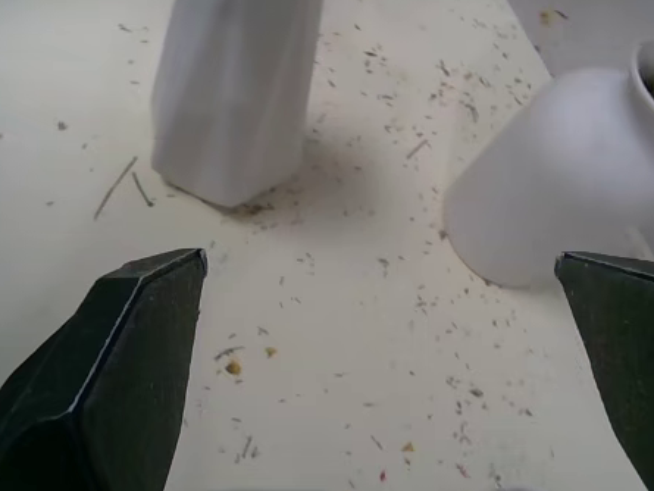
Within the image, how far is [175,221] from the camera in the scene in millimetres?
291

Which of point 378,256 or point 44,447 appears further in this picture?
point 378,256

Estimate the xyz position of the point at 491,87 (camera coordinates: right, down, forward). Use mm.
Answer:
(116, -111, 398)

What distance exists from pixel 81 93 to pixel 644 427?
29.8 cm

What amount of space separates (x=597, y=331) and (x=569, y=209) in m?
0.171

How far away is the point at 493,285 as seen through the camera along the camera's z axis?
1.100 ft

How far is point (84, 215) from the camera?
0.911ft

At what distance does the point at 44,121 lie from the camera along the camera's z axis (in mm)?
288

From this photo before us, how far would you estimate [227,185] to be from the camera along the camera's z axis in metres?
0.278

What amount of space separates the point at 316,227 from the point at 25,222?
14.2 cm

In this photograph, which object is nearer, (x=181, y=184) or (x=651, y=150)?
(x=651, y=150)

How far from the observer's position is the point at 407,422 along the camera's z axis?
29.1 centimetres

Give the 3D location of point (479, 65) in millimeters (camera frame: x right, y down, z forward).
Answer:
(109, -128, 402)

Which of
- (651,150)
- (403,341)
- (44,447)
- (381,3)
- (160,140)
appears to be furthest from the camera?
(381,3)

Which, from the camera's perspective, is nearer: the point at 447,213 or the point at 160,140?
the point at 160,140

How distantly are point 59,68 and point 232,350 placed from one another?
174 millimetres

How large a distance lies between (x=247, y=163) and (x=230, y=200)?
3.0 cm

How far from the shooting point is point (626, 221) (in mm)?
253

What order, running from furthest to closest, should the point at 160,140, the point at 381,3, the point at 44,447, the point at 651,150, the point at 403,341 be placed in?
the point at 381,3 > the point at 403,341 > the point at 160,140 > the point at 651,150 > the point at 44,447

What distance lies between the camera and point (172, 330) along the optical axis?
0.087 meters

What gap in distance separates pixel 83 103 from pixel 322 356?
0.589 ft

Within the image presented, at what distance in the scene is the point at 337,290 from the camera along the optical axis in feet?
1.002

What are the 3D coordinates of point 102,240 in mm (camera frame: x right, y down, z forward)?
(-107, -3, 276)
